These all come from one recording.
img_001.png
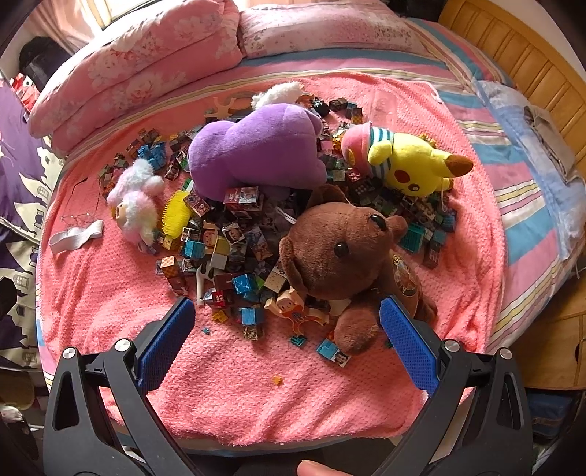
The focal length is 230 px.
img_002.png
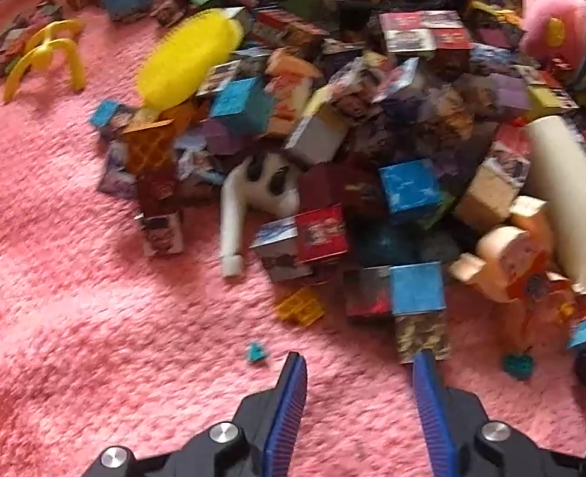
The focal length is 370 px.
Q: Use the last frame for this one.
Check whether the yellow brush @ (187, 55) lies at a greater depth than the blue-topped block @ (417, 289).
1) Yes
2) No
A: 1)
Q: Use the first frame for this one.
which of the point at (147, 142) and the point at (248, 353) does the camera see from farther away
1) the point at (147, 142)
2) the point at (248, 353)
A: 1)
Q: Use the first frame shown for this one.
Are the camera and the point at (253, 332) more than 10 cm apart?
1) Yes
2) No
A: 1)
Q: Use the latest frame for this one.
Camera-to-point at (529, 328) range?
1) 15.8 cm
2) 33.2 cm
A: 1)
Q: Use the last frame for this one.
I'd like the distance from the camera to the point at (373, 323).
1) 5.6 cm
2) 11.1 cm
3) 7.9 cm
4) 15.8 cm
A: 4)
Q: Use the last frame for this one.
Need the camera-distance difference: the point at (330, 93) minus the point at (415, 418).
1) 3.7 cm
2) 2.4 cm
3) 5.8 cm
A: 2)
